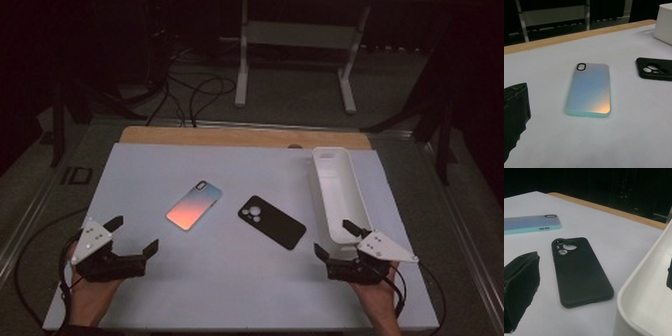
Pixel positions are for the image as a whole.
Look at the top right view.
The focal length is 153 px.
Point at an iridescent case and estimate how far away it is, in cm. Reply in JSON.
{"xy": [590, 89], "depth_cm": 27.8}
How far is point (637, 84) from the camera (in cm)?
30.8
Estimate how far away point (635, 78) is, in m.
0.325
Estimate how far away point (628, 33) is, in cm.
52.3
